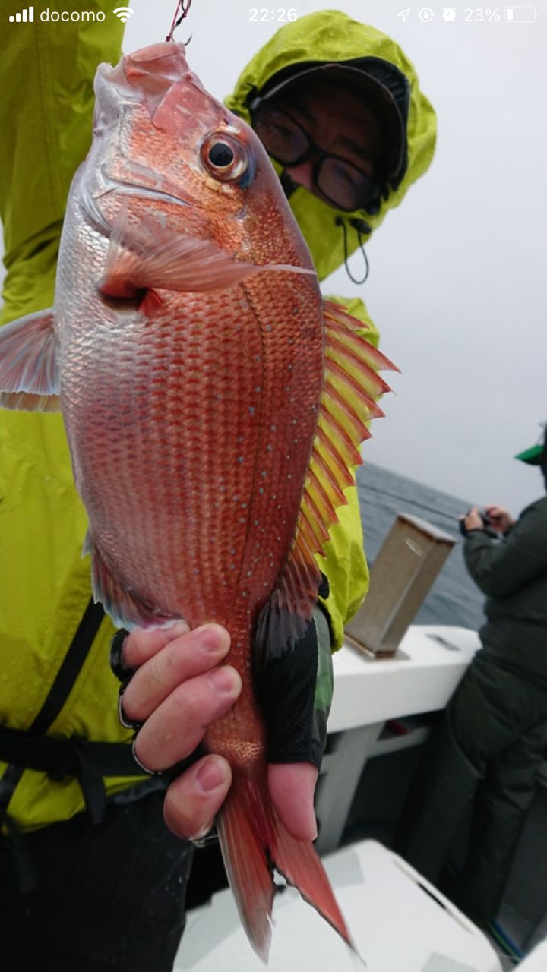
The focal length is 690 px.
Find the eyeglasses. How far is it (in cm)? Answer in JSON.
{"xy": [301, 149], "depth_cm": 64.9}
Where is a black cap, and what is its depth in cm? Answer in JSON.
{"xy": [369, 97], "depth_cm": 60.7}
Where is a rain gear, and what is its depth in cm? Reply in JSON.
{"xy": [333, 233], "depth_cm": 68.9}
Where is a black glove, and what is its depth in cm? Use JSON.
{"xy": [298, 696], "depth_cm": 35.7}
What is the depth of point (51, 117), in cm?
46.2
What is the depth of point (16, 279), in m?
0.525
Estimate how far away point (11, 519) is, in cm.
48.1
